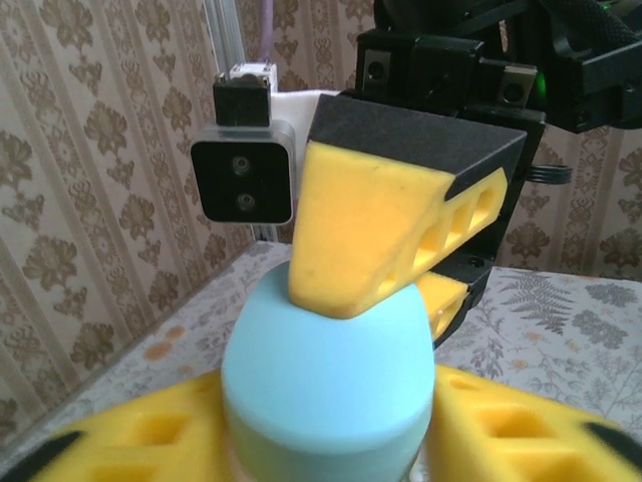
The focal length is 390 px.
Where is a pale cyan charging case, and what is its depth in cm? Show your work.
Pixel: (328, 397)
Opposite edges: (222, 372), (434, 372)
Size in the image = 434 − 222 = 212 px
Physical size ≈ 3.8 cm
Depth = focal length × physical size / size in the image = 390 × 3.8 / 212 = 7.0 cm
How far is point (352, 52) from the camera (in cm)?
65.4
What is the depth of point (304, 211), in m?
0.082
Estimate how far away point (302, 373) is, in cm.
6.7
